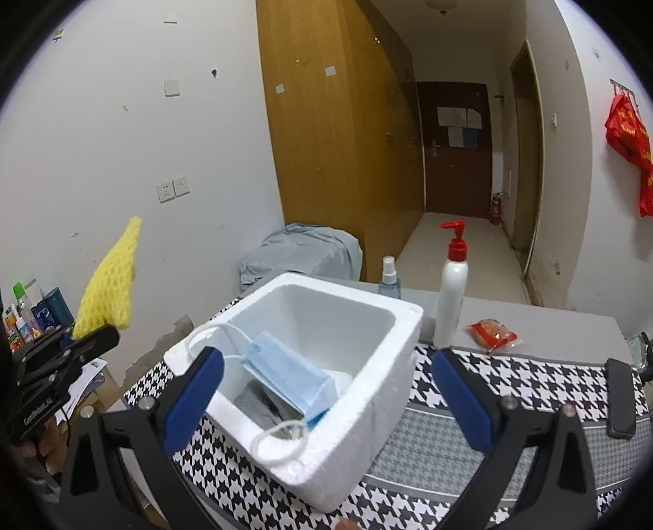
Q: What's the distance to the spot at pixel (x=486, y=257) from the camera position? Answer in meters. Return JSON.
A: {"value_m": 2.13}
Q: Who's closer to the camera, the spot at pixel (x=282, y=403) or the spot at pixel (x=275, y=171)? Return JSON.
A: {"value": "spot at pixel (x=282, y=403)"}
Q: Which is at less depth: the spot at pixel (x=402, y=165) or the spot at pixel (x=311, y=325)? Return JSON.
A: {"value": "spot at pixel (x=311, y=325)"}
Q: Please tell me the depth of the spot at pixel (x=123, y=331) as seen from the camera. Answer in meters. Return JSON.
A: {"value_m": 0.83}
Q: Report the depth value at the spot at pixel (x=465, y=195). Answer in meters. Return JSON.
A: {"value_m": 3.16}
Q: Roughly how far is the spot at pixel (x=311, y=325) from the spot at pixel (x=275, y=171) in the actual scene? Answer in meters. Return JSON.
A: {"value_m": 1.52}
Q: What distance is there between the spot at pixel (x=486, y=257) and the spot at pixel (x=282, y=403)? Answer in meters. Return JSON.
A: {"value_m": 2.53}
